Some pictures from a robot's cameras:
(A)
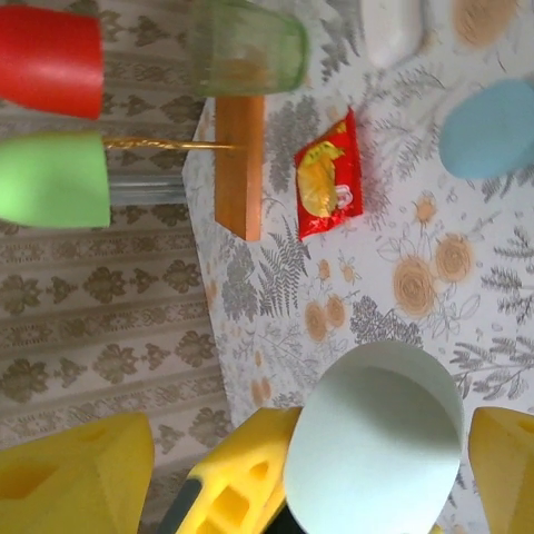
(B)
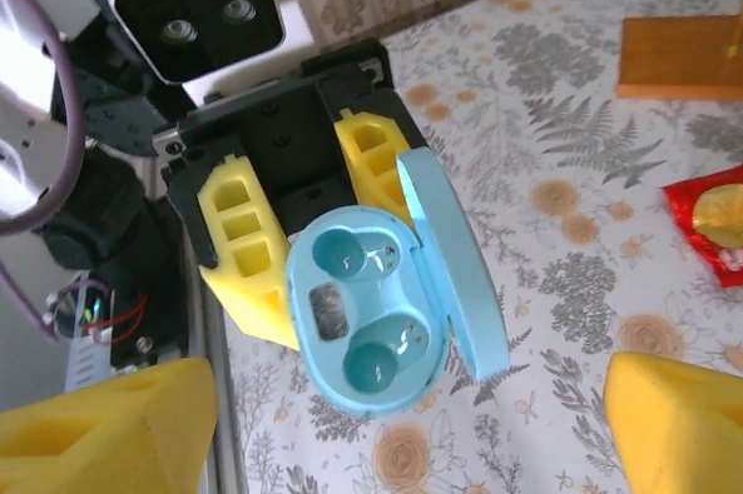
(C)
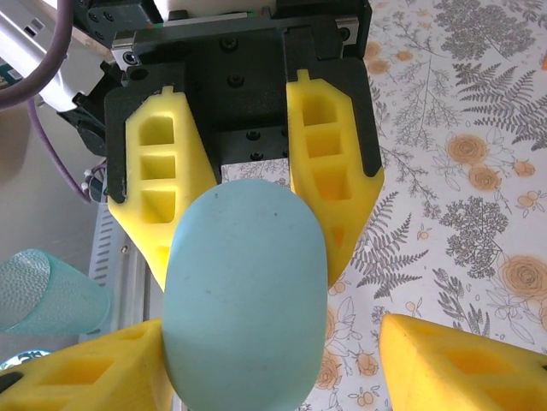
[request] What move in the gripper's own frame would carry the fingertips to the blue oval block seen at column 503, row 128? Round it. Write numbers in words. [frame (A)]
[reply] Nine centimetres to the right, five centimetres up, fourteen centimetres forward
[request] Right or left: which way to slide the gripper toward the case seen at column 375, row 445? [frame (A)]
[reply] Right
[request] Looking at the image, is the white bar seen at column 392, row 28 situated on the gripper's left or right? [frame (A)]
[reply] Right
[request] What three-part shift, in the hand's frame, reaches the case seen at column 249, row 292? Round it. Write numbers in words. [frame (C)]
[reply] One centimetre to the left, two centimetres up, one centimetre back
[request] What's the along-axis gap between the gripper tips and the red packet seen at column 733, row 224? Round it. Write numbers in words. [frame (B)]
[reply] Twenty-six centimetres
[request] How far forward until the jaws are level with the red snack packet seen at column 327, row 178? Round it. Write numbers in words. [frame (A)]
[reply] Twenty-eight centimetres
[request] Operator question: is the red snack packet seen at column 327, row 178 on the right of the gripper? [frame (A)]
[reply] Yep
